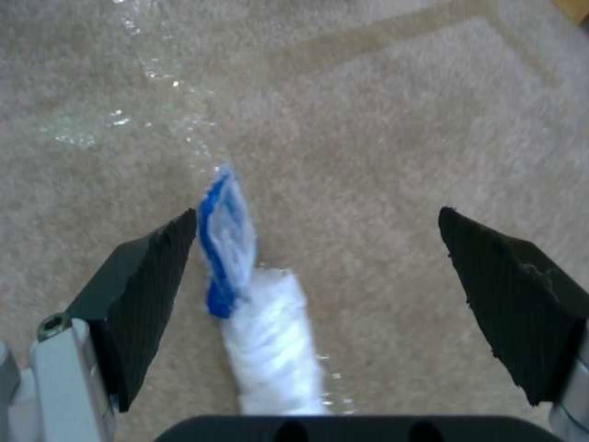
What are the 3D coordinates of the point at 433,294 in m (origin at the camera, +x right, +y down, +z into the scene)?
(0.135, 0.054, 0.289)

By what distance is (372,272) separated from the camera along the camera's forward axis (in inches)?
11.11

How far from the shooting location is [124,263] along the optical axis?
3.42 inches

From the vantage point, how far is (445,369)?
10.31 inches

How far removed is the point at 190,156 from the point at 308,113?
5.40 inches

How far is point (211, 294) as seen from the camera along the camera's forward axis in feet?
0.672

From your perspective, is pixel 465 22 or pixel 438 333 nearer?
pixel 438 333

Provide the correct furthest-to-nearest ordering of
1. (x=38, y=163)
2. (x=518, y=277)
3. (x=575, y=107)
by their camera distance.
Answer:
(x=575, y=107), (x=38, y=163), (x=518, y=277)

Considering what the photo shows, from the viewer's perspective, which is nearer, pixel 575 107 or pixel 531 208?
pixel 531 208

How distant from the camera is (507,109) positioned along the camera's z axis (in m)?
0.423

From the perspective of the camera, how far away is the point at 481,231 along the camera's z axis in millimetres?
99

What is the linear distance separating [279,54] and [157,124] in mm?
164

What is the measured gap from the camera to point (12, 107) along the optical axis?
0.258 meters

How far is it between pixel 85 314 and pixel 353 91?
354 millimetres

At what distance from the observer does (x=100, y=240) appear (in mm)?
232

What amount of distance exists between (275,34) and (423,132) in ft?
0.689

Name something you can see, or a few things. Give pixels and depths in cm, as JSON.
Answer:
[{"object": "bottle", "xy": [257, 314], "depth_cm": 20.2}]

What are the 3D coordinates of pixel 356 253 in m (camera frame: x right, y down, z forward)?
(0.059, 0.024, 0.286)
